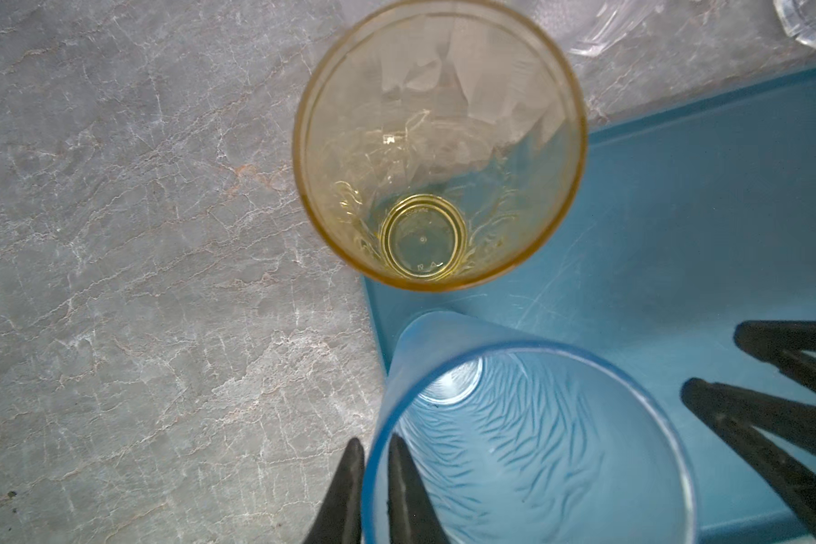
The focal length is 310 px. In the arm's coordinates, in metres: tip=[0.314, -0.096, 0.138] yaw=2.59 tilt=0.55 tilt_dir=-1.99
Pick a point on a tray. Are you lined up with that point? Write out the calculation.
Tray: pixel (678, 252)
Where the gripper would land: (389, 365)
Error right in the picture ≈ 0.199 m
Error up in the picture ≈ 0.074 m
Picture right, in the arm's axes = (cos(yaw), sin(yaw)) = (cos(2.59), sin(2.59)) = (-0.852, 0.524)
Picture up, in the arm's axes = (-sin(yaw), cos(yaw)) = (-0.524, -0.852)
Move = error right × picture right + error up × picture up = 0.199 × (-0.852, 0.524) + 0.074 × (-0.524, -0.852) = (-0.208, 0.041) m
Goal = tip + move = (0.314, -0.096) + (-0.208, 0.041) = (0.106, -0.055) m
Distance to move = √((-0.208)² + 0.041²) = 0.212 m
Lined up (within 0.02 m)? 0.212 ≥ 0.02, so no
